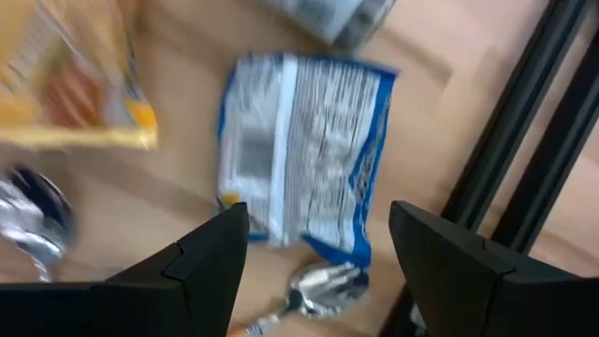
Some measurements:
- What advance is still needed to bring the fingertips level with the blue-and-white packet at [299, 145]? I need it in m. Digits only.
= 0.089
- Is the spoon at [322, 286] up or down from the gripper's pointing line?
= down
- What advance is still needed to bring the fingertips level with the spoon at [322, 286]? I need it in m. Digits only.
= 0.082
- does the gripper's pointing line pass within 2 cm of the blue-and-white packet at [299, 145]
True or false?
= true
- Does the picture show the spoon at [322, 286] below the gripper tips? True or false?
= true
